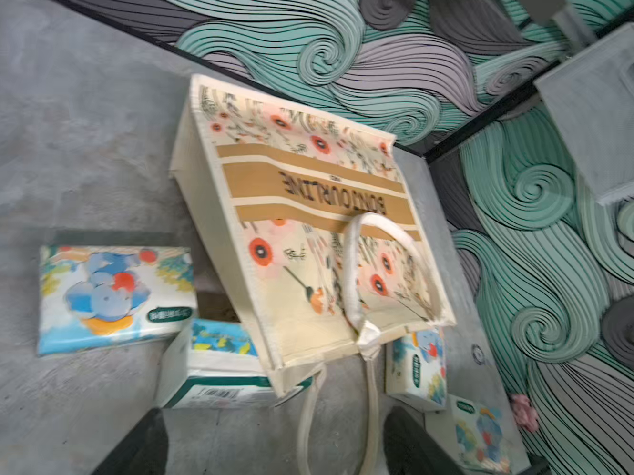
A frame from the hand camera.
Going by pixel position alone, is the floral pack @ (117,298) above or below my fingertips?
Above.
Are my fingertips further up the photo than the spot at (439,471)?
Yes.
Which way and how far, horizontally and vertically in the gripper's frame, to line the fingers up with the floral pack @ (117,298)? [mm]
Left by 150 mm, down by 100 mm.
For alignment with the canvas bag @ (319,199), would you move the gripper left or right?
Right.
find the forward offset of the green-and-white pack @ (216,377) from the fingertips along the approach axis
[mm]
146 mm.
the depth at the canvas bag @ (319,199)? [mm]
390 mm.
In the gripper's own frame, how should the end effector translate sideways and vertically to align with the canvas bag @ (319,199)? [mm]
Right by 53 mm, down by 54 mm.
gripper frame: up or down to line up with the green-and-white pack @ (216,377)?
Down.
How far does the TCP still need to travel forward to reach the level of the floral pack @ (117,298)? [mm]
183 mm.
